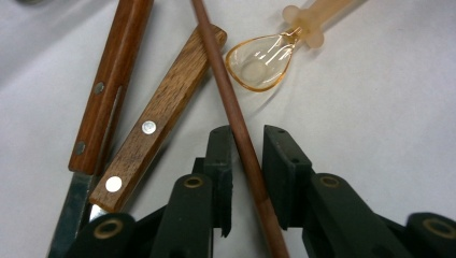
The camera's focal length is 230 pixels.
To grasp the knife at (126, 170), what opening width is needed? (in mm)
A gripper closing on the knife at (126, 170) needs an opening of about 14 mm.
Give me the range from the camera to the knife at (126, 170). (in mm)
Along the camera's viewing axis, the knife at (126, 170) is 97 mm out.
What's the z-distance of the thin wooden chopstick from the camera? (in mm)
The photo places the thin wooden chopstick at a depth of 89 mm.
